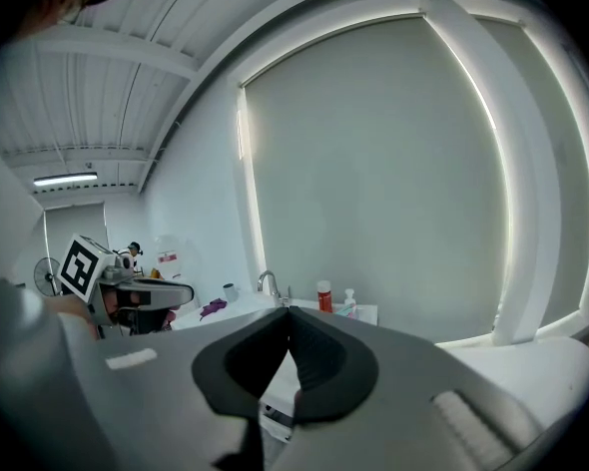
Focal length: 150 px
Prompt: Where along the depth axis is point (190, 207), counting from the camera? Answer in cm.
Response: Roughly 135.9 cm

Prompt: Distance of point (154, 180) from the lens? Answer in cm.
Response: Roughly 216.7 cm

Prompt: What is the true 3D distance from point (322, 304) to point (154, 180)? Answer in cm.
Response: Roughly 351.4 cm

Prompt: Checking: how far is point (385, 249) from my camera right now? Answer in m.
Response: Roughly 0.722 m

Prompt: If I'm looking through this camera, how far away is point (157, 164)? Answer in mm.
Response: Roughly 2003 mm

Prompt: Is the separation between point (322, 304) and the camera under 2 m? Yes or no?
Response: Yes

